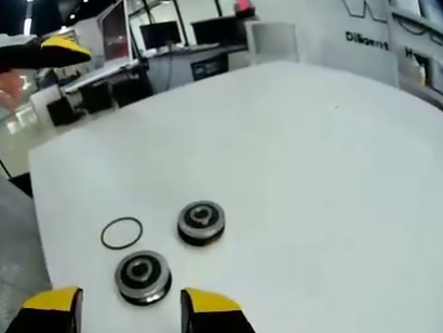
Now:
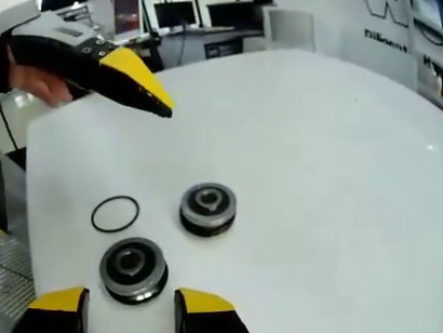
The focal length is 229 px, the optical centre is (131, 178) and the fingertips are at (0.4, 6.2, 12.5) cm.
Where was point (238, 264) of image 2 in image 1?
[231, 267]
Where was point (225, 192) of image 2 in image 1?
[214, 208]
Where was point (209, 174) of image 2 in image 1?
[199, 191]
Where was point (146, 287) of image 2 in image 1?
[154, 290]
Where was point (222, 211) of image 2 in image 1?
[212, 224]
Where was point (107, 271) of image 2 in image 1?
[121, 279]
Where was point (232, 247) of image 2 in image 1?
[227, 254]
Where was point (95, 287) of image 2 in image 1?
[110, 294]
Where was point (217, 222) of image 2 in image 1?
[209, 233]
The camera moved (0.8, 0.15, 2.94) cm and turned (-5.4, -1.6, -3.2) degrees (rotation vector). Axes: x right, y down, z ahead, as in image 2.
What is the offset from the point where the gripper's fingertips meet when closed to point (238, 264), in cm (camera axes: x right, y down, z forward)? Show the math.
Match in image 1: (231, 267)
Lens distortion: too large to triangulate
Estimated depth ≈ 13.4 cm
Right of the camera ≈ 7.2 cm
Down from the camera ≈ 5.8 cm
From the fingertips = (right, down, depth) − fingertips = (7.2, 5.8, 13.4) − (0.4, 6.2, 12.5) = (6.8, -0.4, 0.9) cm
Between the fingers? no
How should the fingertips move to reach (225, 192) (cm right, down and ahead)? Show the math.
Match in image 1: (214, 208)
Lens distortion: small
With the camera's turn undone = (214, 208) rotated by (5.4, 1.6, 3.2) degrees = (219, 191)
Disparity in x = 219 − 225 = -6 px, too small to triangulate
Estimated depth ≈ 16.2 cm
Right of the camera ≈ 7.1 cm
Down from the camera ≈ 1.1 cm
From the fingertips = (right, down, depth) − fingertips = (7.1, 1.1, 16.2) − (0.4, 6.2, 12.5) = (6.7, -5.1, 3.7) cm
Between the fingers? no
